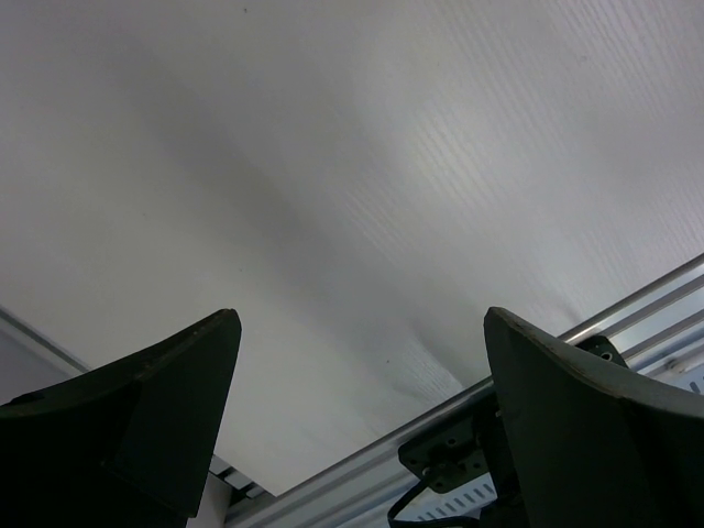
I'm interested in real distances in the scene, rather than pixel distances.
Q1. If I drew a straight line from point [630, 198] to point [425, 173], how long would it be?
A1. roughly 13.6 centimeters

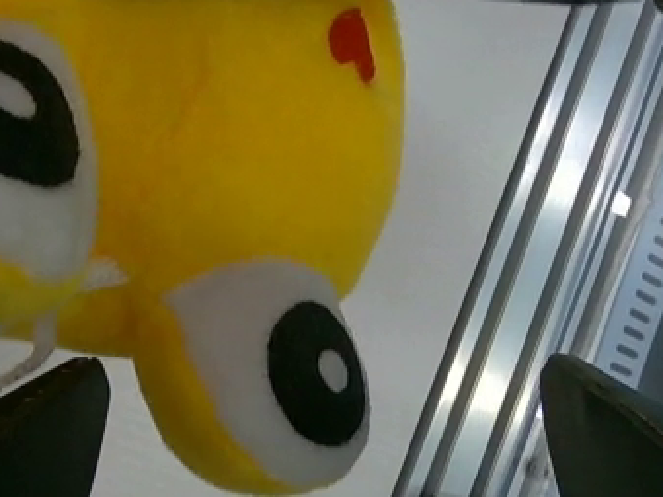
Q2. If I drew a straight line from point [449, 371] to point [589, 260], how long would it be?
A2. roughly 10.3 centimeters

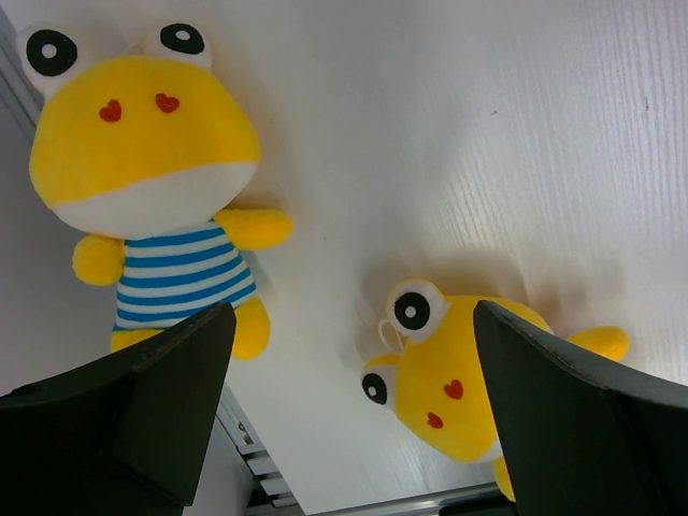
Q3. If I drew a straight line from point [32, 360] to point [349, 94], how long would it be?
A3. roughly 28.5 centimeters

